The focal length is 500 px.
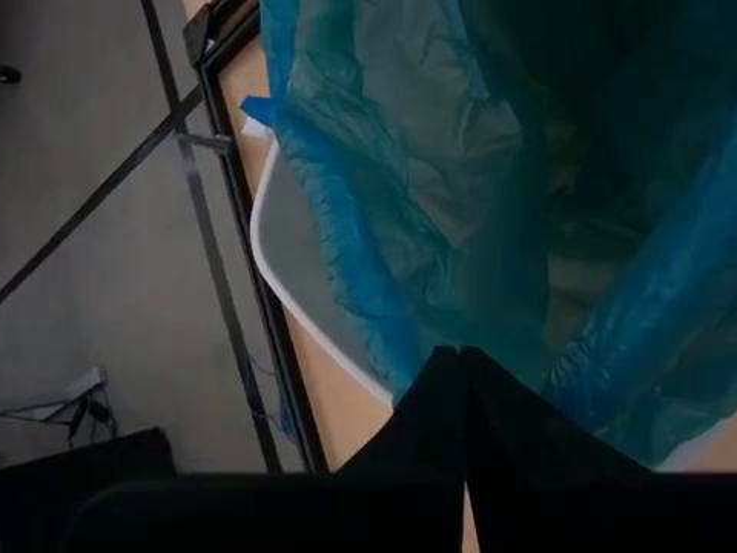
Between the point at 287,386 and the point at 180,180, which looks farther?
the point at 180,180

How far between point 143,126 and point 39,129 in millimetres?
990

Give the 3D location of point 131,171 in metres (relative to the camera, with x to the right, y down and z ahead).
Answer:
(-1.016, -0.454, 2.258)

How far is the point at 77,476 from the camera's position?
1.830 metres

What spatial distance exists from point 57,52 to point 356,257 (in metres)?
3.180

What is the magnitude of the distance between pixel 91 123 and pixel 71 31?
51.5cm

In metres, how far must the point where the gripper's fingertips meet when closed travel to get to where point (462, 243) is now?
0.056

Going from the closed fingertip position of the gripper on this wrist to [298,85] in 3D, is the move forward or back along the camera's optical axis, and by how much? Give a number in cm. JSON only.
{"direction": "forward", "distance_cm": 5.1}

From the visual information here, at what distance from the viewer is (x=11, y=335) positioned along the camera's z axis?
117.87 inches

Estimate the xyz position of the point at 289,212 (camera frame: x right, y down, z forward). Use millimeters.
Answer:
(-32, -26, 211)

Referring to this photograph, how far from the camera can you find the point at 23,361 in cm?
289.8

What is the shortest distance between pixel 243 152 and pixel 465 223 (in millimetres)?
556

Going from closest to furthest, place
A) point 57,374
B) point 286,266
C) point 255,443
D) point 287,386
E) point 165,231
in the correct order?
point 286,266 → point 287,386 → point 255,443 → point 165,231 → point 57,374

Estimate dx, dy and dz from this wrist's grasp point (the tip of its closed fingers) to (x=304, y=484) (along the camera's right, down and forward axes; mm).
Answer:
(-26, -5, -72)

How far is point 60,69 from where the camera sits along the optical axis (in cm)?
265.1

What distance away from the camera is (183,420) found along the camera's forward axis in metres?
2.019

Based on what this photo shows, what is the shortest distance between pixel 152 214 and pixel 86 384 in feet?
2.986

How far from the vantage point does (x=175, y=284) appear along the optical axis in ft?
6.764

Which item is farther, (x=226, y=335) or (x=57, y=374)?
(x=57, y=374)

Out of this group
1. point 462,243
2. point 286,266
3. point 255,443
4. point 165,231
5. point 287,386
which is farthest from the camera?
point 165,231

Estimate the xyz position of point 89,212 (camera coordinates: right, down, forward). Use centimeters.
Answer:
(-130.2, -29.9, 247.8)

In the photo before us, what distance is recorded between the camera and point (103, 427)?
235.2 cm

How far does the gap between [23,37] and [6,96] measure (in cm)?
35.2

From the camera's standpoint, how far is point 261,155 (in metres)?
0.642

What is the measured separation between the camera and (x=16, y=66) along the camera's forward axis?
2.956 metres

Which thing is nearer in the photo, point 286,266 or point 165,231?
point 286,266

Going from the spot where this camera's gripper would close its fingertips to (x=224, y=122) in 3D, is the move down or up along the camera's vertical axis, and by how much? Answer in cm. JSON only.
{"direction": "up", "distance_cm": 22.5}
